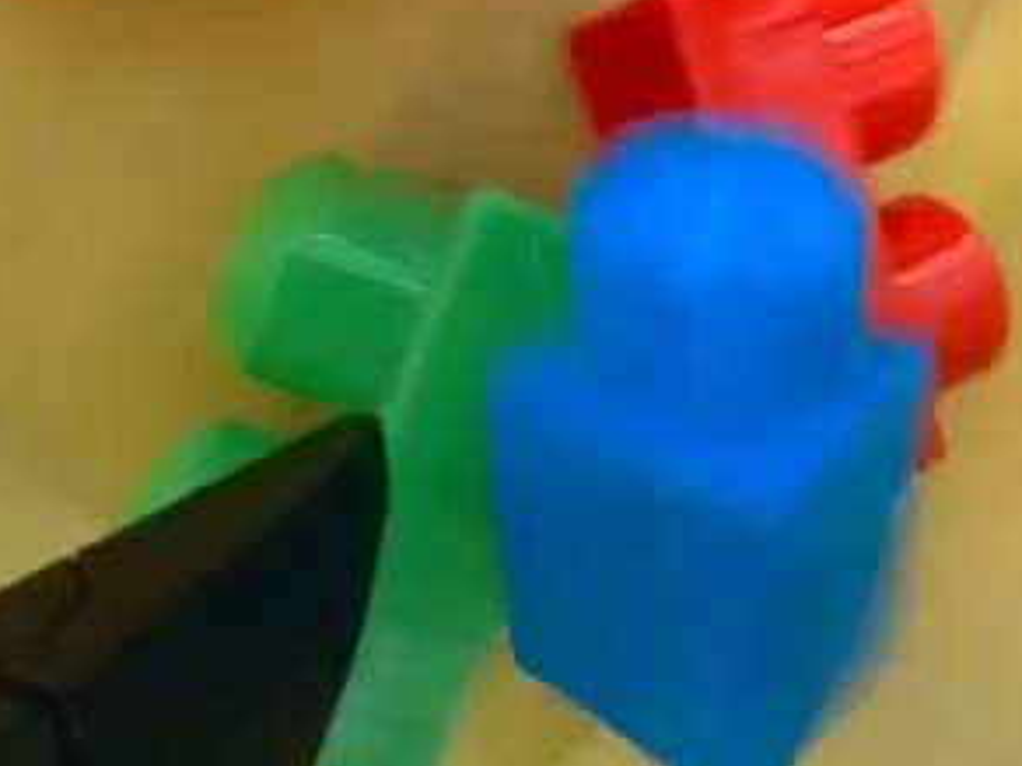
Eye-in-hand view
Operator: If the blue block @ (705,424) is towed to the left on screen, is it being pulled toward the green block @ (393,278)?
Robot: yes
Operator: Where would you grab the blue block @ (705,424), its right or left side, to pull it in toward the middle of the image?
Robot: left
